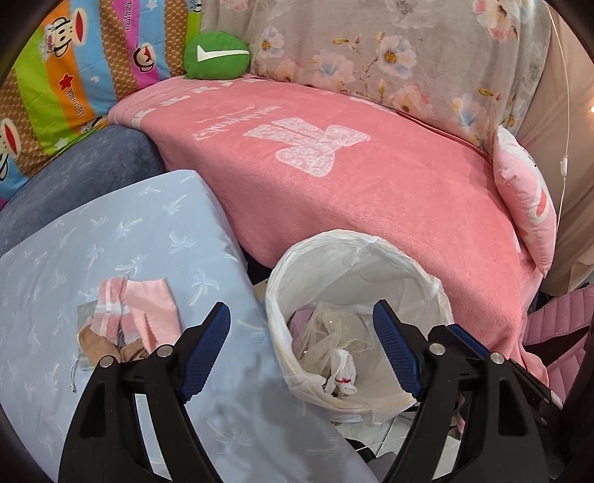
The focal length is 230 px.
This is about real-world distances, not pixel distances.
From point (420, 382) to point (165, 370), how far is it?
90 millimetres

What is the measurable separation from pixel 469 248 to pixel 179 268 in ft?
1.499

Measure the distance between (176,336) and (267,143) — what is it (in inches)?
14.39

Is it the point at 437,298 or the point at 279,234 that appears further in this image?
the point at 279,234

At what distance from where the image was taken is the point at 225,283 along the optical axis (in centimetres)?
27.1

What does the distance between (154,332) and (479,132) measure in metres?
1.045

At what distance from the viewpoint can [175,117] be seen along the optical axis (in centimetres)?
49.3

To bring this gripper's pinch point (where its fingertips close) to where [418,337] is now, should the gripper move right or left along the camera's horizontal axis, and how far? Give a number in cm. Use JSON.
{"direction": "right", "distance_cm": 5.0}

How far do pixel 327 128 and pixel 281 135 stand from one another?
0.440ft

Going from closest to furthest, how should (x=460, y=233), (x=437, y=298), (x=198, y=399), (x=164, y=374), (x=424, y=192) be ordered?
(x=164, y=374), (x=198, y=399), (x=437, y=298), (x=460, y=233), (x=424, y=192)

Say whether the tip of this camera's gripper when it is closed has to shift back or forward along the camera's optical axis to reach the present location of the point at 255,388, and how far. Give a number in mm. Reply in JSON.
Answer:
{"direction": "forward", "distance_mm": 65}

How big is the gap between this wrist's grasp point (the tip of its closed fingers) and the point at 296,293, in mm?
251

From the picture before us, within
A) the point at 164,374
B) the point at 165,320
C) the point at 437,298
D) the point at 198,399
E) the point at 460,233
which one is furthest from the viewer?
the point at 460,233

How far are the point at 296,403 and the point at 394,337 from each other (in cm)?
16.5

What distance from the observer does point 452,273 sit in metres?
0.290

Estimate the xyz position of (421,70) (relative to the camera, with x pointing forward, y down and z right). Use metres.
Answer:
(0.554, -0.612, 0.422)

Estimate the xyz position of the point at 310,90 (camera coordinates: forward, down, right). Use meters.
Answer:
(0.781, -0.623, 0.035)

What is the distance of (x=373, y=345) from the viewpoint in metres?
0.407

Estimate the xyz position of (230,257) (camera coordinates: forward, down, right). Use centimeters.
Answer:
(29.9, 1.9, -9.7)

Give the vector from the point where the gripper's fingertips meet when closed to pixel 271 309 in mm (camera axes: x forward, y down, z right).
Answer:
(106, 37, -33)

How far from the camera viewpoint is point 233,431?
16.1cm

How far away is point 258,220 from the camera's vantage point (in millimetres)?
445

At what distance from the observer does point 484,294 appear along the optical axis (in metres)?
0.271

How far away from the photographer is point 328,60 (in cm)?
71.2

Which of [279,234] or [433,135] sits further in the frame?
[433,135]

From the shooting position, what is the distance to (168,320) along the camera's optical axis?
0.210m

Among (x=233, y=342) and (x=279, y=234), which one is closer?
(x=233, y=342)
